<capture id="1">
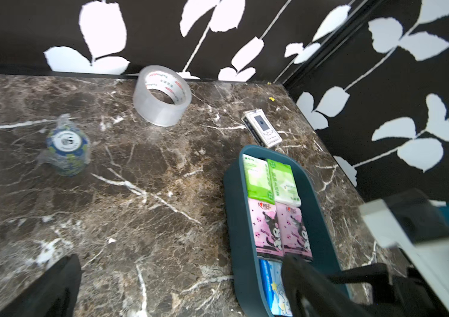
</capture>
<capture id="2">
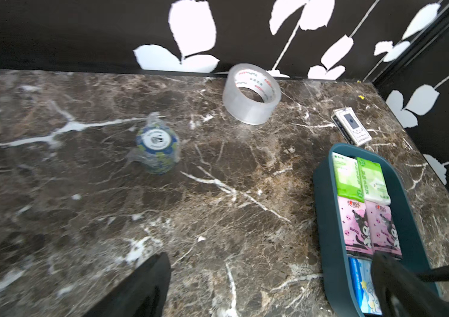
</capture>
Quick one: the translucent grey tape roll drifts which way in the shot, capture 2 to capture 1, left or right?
left
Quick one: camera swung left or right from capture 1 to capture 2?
left
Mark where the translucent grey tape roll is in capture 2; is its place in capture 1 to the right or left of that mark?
left
